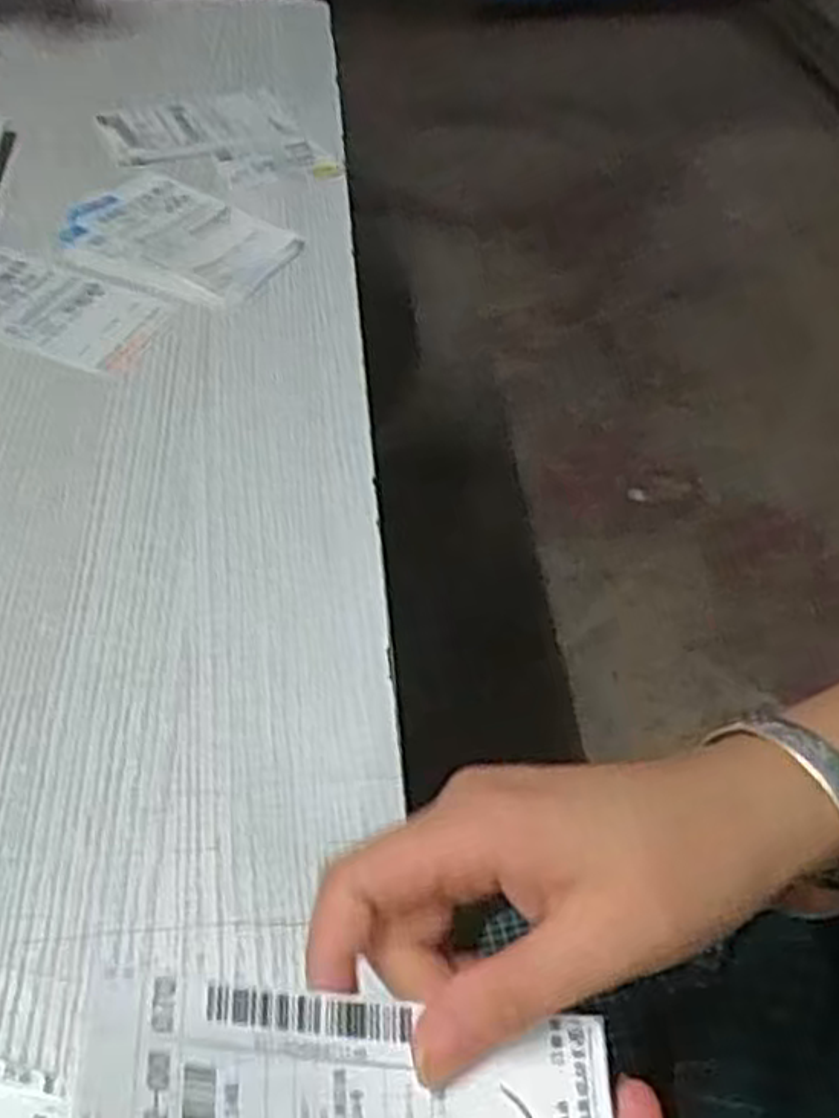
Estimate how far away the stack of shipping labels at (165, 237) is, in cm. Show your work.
Edge pixels: (76, 202), (264, 284)
Physical span: about 12.6 cm
Span in pixels = sqrt((264 - 76)^2 + (284 - 202)^2) = 205 px
Focal length: about 1030 px
Depth = focal length * physical span / span in pixels = 1030 * 12.6 / 205 = 63.3 cm
